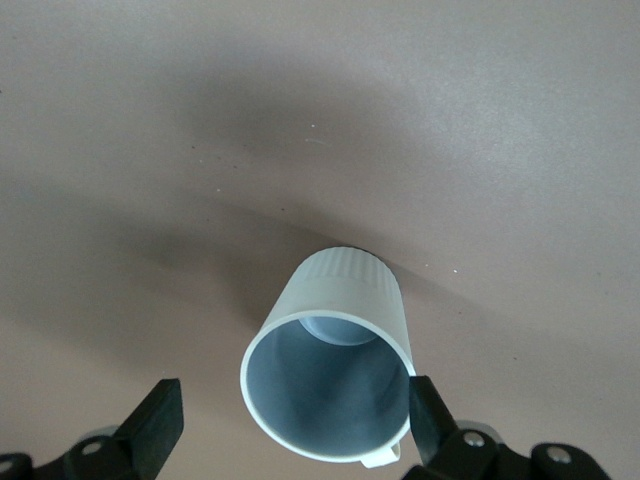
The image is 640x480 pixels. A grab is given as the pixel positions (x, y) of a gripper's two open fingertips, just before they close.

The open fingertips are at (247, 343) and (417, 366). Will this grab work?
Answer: Yes

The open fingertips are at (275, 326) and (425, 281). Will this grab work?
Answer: No

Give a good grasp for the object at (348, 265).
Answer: [[247, 334], [418, 375]]

